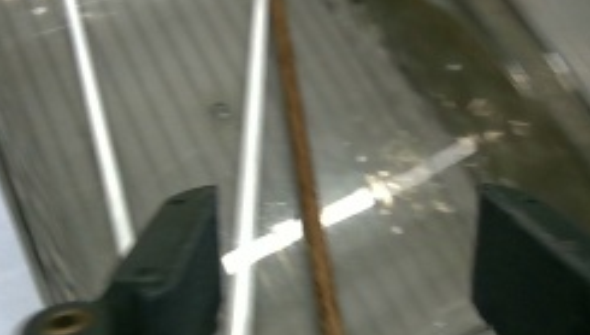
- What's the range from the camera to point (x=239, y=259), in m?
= 0.202
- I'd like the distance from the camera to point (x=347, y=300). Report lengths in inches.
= 8.1
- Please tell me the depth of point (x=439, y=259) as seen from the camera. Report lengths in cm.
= 21.8
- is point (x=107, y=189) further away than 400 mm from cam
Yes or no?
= No.
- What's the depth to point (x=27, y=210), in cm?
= 13.7
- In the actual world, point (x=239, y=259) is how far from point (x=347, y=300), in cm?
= 4.6
